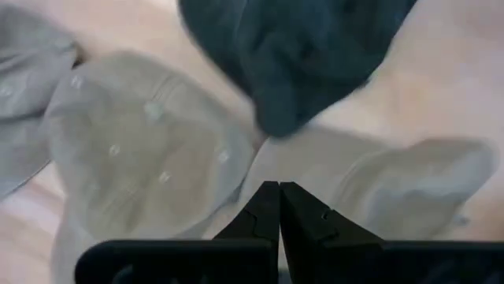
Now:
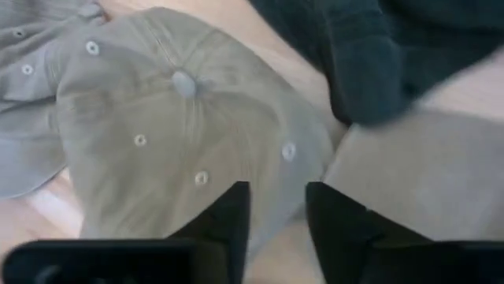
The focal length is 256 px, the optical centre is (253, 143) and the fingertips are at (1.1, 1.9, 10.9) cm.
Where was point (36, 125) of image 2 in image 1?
[16, 136]
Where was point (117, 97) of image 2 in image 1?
[97, 119]
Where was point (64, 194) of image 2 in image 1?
[39, 197]
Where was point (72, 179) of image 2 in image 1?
[61, 181]
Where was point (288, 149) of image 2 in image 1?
[224, 156]
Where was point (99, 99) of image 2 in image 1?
[82, 120]
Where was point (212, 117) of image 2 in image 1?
[171, 134]
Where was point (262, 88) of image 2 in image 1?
[207, 115]
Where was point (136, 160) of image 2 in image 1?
[112, 165]
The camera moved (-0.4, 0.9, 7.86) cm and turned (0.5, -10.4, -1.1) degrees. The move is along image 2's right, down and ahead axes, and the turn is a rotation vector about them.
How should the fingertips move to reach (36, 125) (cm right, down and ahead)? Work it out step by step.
In image 1: (16, 136)
Lens distortion: small
Without the rotation = (16, 136) rotated by (-0.5, 10.4, 1.1) degrees = (91, 135)
Shift in x = 91 - 36 = 55 px
Pixels from centre = 91 - 253 = -162 px
Depth = (focal length * move right - pixels from centre * move ahead) / shift = (256 * (-0.4) - (-162) * 7.86) / 55 = (-102.4 - (-1273.32)) / 55 = 1170.92 / 55 = 21.3 cm
Right of the camera: about -18.3 cm
Down from the camera: about -1.5 cm
From the fingertips = (right, down, depth) - fingertips = (-18.3, -1.5, 21.3) - (1.1, 1.9, 10.9) = (-19.4, -3.4, 10.4) cm
Between the fingers? no
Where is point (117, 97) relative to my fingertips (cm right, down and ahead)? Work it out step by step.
In image 1: (97, 119)
Lens distortion: small
Without the rotation = (97, 119) rotated by (-0.5, 10.4, 1.1) degrees = (155, 121)
Shift in x = 155 - 117 = 38 px
Pixels from centre = 155 - 253 = -98 px
Depth = (focal length * move right - pixels from centre * move ahead) / shift = (256 * (-0.4) - (-98) * 7.86) / 38 = (-102.4 - (-770.28)) / 38 = 667.88 / 38 = 17.6 cm
Right of the camera = (x - centre x) * depth / focal length = (117 - 253) * 17.6 / 256 = -9.4 cm
Down from the camera = (y - centre y) * depth / focal length = (97 - 143) * 17.6 / 256 = -3.2 cm
From the fingertips = (right, down, depth) - fingertips = (-9.4, -3.2, 17.6) - (1.1, 1.9, 10.9) = (-10.5, -5.1, 6.7) cm
Between the fingers? no
